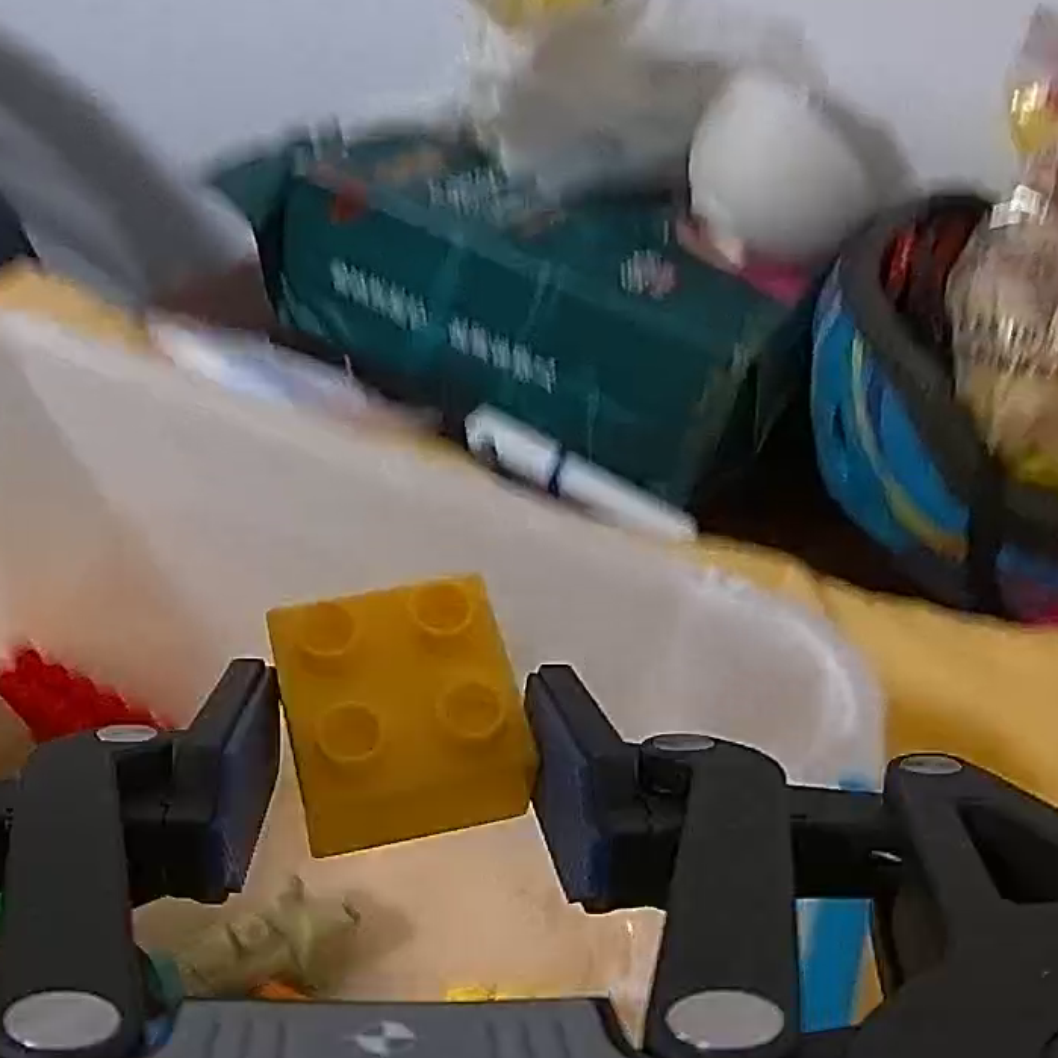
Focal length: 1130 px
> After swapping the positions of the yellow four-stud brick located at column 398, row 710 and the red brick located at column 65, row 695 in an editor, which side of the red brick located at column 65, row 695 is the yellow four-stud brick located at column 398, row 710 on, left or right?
Left.
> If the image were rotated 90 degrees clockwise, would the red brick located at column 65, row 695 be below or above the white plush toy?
Above.
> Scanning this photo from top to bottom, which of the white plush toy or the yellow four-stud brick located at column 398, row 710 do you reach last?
The yellow four-stud brick.
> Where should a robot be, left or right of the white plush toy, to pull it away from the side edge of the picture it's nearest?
Left.
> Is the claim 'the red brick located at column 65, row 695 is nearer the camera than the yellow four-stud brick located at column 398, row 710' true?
No.
